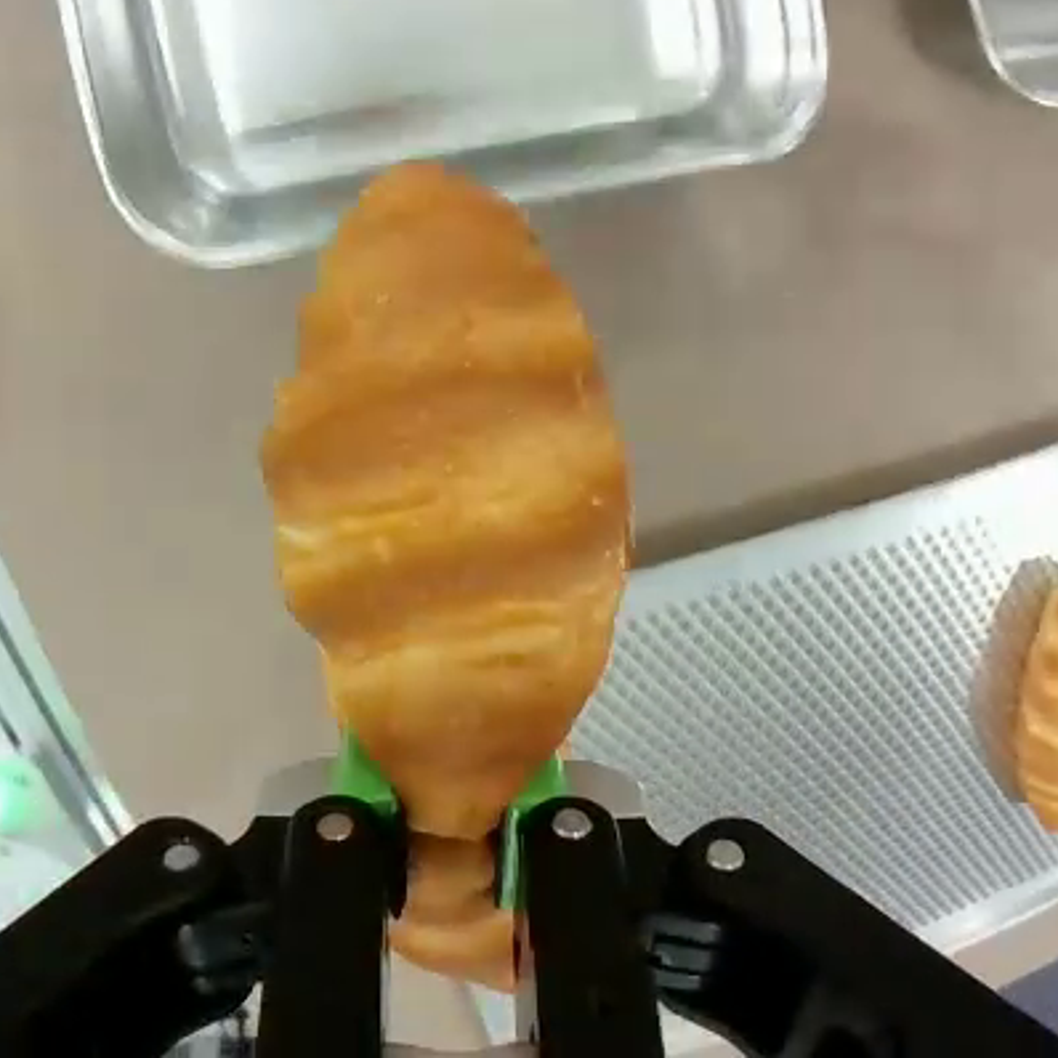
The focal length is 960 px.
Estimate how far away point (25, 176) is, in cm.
26.7
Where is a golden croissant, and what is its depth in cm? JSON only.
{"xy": [439, 453], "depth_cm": 10.8}
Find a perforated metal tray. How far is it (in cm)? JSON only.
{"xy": [812, 679], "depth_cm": 35.9}
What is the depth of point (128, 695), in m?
0.334
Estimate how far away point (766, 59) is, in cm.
24.1
